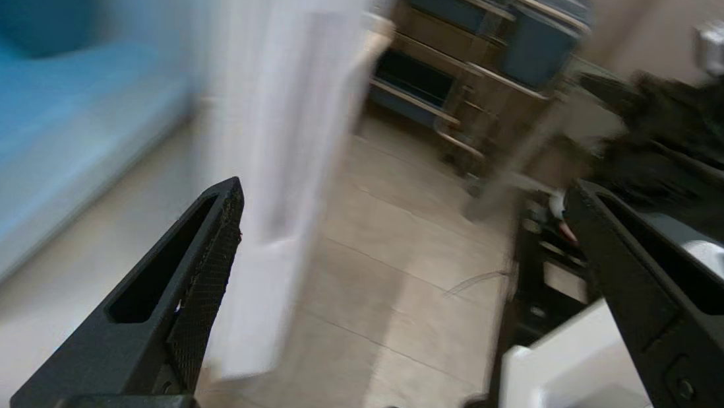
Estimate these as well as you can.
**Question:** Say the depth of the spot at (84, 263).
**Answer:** about 37.6 centimeters

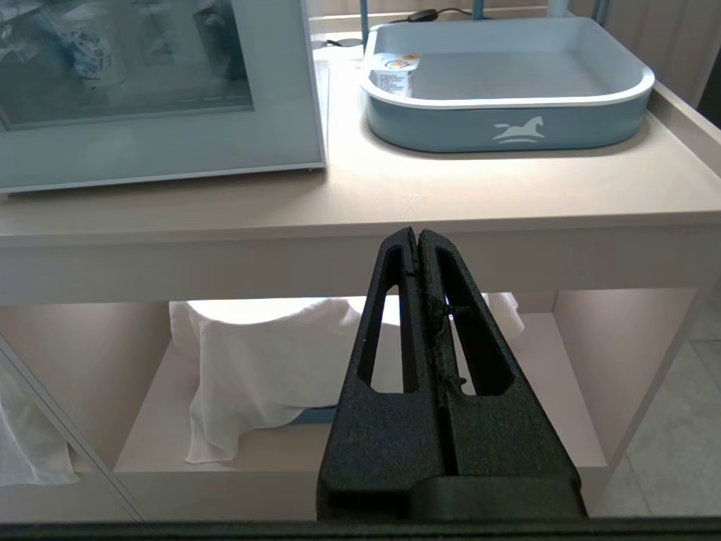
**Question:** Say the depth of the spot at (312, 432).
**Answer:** about 84.2 centimeters

